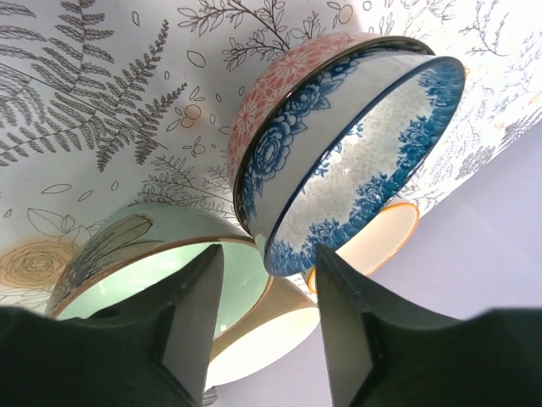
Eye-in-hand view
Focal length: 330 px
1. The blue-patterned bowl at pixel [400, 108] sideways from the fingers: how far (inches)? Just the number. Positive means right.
+2.7
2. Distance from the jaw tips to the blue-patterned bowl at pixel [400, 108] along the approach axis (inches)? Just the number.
2.7
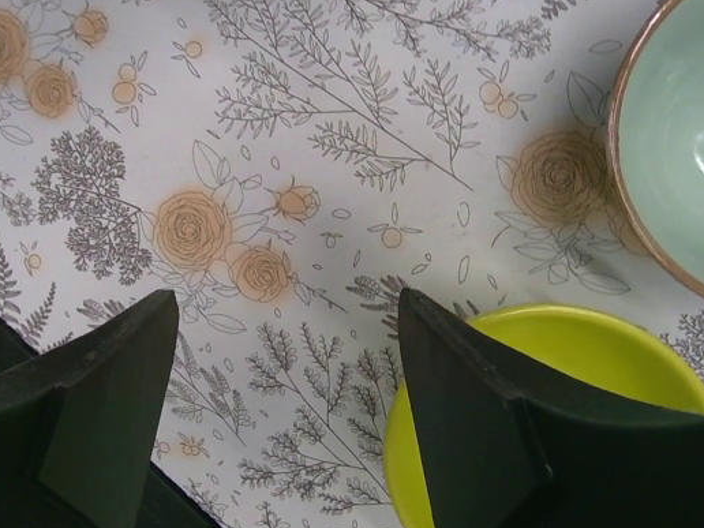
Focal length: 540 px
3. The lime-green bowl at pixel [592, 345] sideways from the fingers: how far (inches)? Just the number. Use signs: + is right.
+4.5
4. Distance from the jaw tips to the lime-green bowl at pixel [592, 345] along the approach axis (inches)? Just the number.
0.6
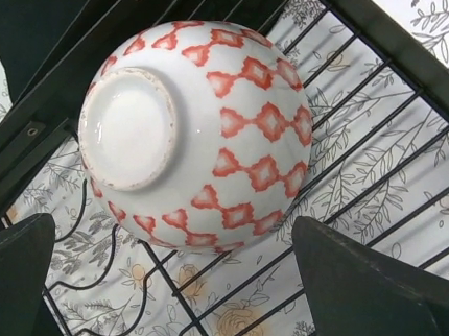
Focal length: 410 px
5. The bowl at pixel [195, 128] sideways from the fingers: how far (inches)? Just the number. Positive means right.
+0.3
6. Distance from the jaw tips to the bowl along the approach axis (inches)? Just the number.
1.1
